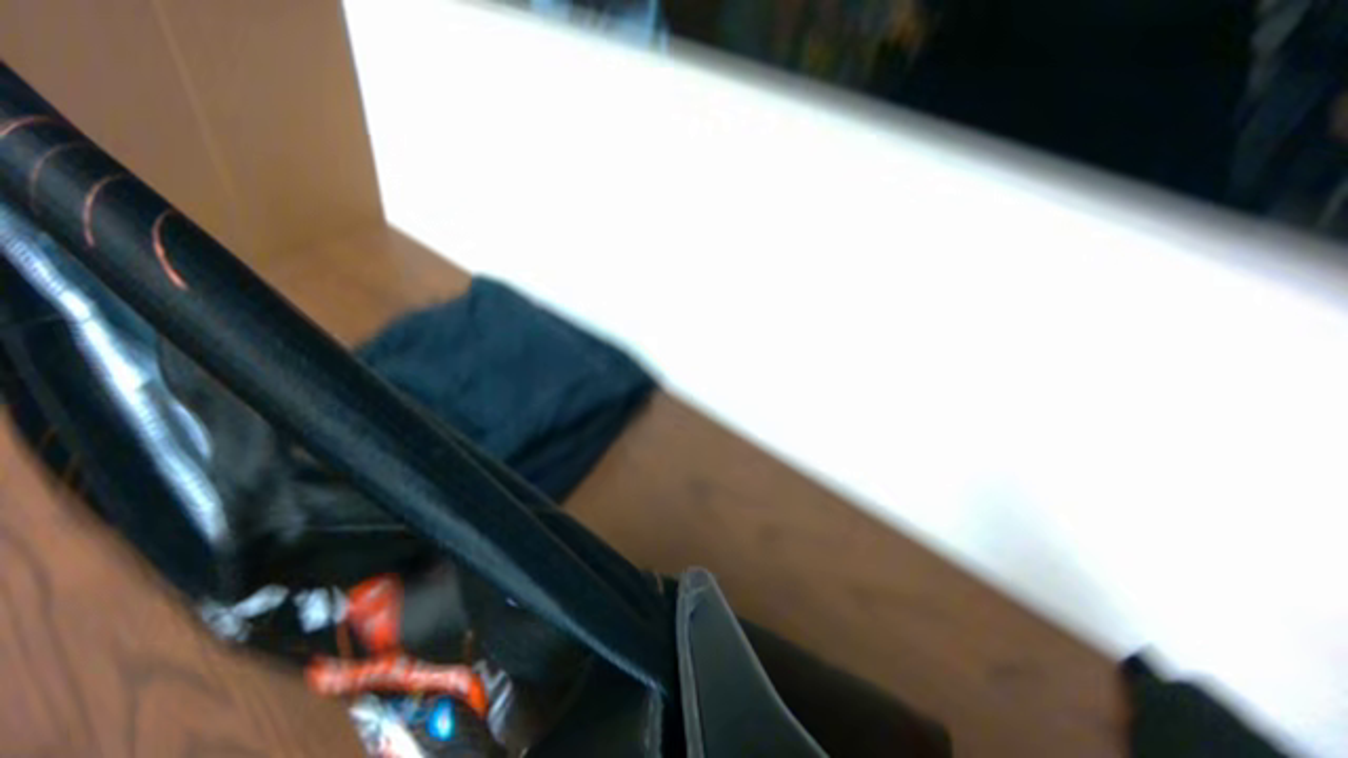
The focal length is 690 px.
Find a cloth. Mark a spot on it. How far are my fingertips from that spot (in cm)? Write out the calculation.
Where the fingertips would meet: at (666, 626), depth ≈ 9.5 cm
Cloth: at (536, 388), depth ≈ 74.2 cm
Forward = object depth - fingertip depth = 74.2 - 9.5 = 64.7 cm
Right of the fingertips ≈ -14.2 cm
Down from the fingertips ≈ -2.1 cm
Distance = √(forward² + right² + down²) = √(64.7² + (-14.2)² + (-2.1)²) = 66.3 cm
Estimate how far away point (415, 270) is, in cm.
101.4
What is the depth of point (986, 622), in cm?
64.6
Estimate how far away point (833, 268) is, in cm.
62.2
